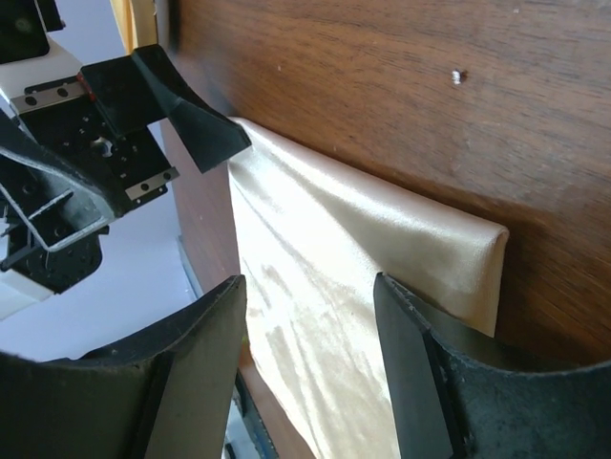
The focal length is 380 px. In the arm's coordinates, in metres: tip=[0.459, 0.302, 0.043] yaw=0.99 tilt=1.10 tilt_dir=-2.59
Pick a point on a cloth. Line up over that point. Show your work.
Cloth: pixel (321, 225)
Going straight down, the gripper lands at: (359, 264)
Gap right in the picture ≈ -0.031 m
Gap up in the picture ≈ 0.006 m
Picture right, in the arm's axes = (cos(yaw), sin(yaw)) = (cos(0.99), sin(0.99)) = (0.549, 0.836)
Picture up, in the arm's axes = (-sin(yaw), cos(yaw)) = (-0.836, 0.549)
Move = gap right × picture right + gap up × picture up = -0.031 × (0.549, 0.836) + 0.006 × (-0.836, 0.549) = (-0.022, -0.023) m
Goal = tip + move = (0.459, 0.302) + (-0.022, -0.023) = (0.437, 0.279) m
Distance to move = √((-0.022)² + (-0.023)²) = 0.032 m
Lined up already (within 0.02 m)? 0.032 ≥ 0.02, so no
